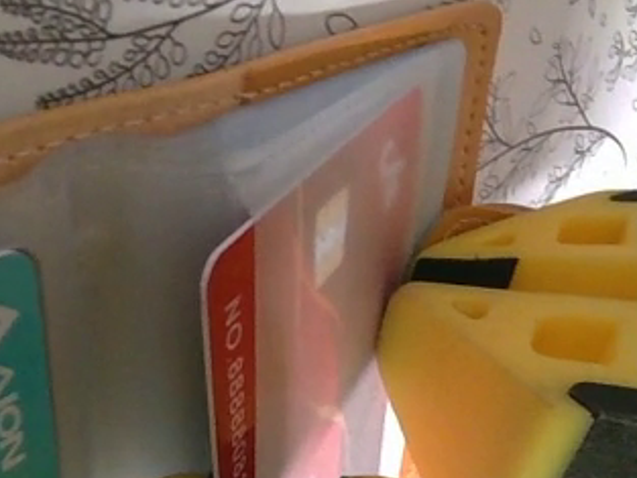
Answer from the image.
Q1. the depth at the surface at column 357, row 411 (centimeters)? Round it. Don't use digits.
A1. Twelve centimetres.

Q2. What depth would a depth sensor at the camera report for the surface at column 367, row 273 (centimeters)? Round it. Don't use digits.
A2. Eleven centimetres.

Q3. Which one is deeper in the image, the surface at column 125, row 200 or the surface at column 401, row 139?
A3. The surface at column 401, row 139.

